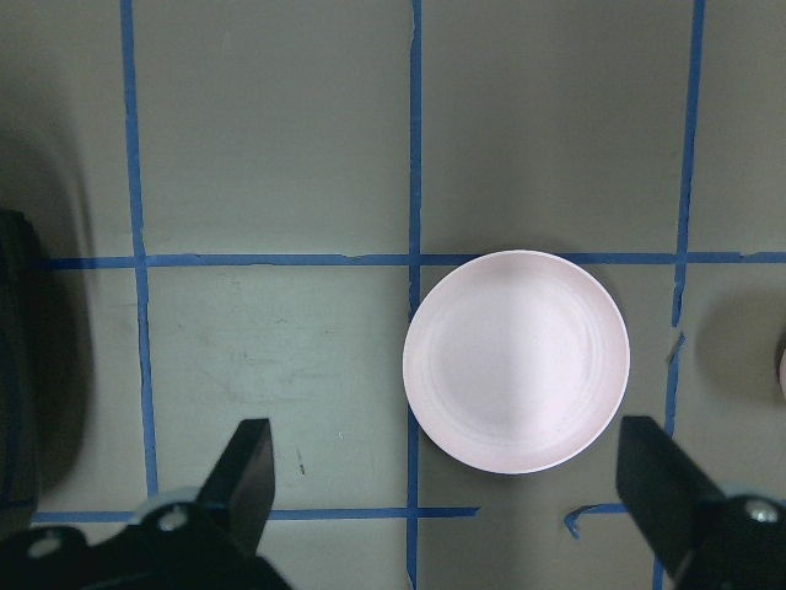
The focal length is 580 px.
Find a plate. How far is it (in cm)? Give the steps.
Location: (517, 349)
Opposite edges: (403, 361), (629, 361)
Apparent span = 629 − 403 = 226 px
True span ≈ 19.7 cm
Distance from the camera = focal length × true span / apparent span = 580 × 19.7 / 226 = 50.6 cm
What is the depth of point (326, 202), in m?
0.501
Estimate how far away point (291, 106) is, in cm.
48.9
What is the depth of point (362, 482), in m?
0.536
